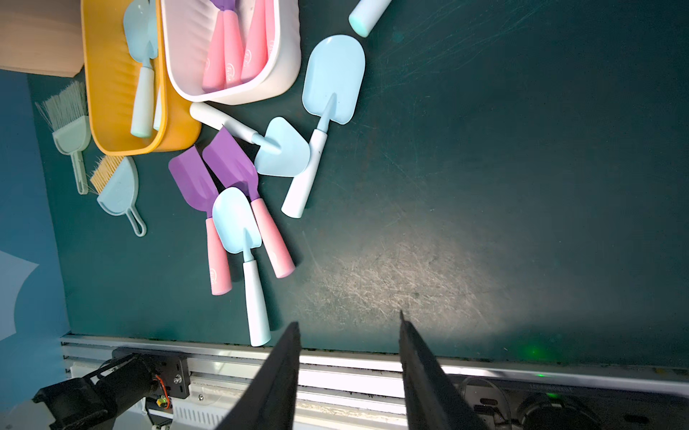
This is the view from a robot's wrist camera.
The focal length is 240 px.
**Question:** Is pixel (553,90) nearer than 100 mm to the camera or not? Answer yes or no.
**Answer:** no

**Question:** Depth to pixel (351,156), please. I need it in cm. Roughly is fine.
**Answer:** approximately 29 cm

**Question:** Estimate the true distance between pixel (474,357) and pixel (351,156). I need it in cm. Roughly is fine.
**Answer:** approximately 24 cm

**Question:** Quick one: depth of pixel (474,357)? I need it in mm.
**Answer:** approximately 254 mm

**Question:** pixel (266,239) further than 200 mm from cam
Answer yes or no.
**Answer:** yes

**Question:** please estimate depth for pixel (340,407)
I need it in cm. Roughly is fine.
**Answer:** approximately 31 cm

